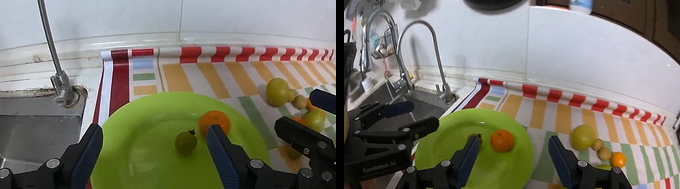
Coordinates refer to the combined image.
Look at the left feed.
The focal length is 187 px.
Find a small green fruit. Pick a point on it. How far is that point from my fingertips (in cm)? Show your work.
Where the fingertips would meet: pixel (154, 127), depth ≈ 13.1 cm
Small green fruit: pixel (186, 142), depth ≈ 21.3 cm
Forward = object depth - fingertip depth = 21.3 - 13.1 = 8.2 cm
Right of the fingertips ≈ 3.8 cm
Down from the fingertips ≈ 4.2 cm
Distance = √(forward² + right² + down²) = √(8.2² + 3.8² + 4.2²) = 10.0 cm
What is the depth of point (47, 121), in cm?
27.8
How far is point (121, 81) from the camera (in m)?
0.336
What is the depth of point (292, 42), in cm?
40.1
